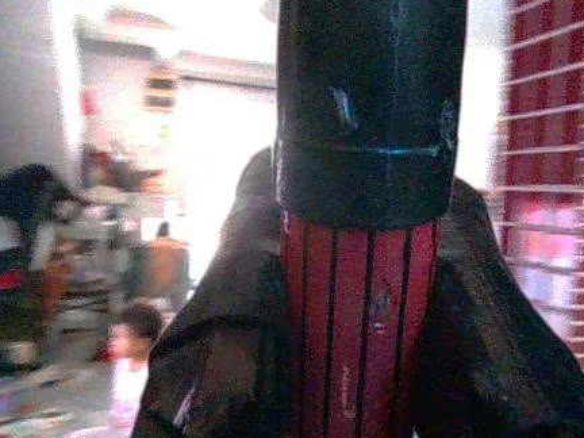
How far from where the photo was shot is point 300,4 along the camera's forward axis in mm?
60

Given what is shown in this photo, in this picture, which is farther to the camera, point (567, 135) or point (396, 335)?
point (567, 135)

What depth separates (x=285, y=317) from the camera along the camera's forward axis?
0.068 m

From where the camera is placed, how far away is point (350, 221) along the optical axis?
6.2 cm

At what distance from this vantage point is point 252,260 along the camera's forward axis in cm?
7.3

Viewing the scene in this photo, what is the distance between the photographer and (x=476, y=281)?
0.223ft

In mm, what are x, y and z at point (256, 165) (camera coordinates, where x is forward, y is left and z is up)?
(98, 6, 9)

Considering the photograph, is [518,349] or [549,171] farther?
[549,171]

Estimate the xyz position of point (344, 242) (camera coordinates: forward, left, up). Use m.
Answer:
(0.064, -0.006, -0.003)

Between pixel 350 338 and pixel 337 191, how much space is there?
0.019m

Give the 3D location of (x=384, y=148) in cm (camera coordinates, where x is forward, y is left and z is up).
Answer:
(6.0, -1.0, 0.8)

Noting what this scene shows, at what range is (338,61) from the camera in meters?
0.060

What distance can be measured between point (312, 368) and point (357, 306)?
0.012m

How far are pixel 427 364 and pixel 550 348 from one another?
1.5cm

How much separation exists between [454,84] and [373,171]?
1.4 cm

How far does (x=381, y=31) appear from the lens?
0.191 ft

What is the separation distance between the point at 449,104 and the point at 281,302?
31 millimetres

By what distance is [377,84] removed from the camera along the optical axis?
59 mm

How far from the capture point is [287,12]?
0.063 meters

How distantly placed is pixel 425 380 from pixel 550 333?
0.017 metres

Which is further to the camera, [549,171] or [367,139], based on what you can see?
[549,171]
